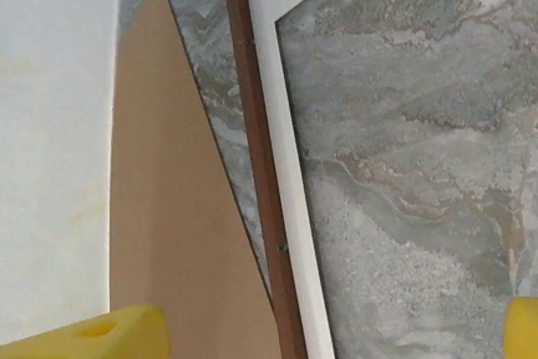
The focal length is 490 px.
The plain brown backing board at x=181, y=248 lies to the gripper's left.
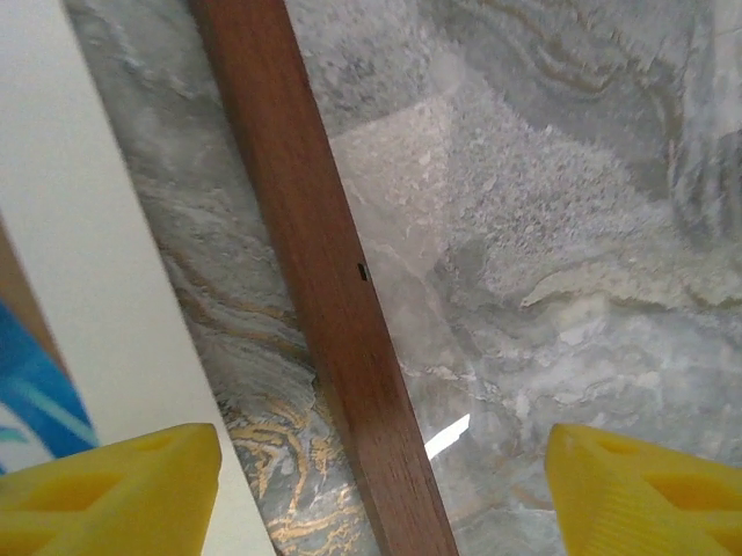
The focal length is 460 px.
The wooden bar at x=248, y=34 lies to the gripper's left.
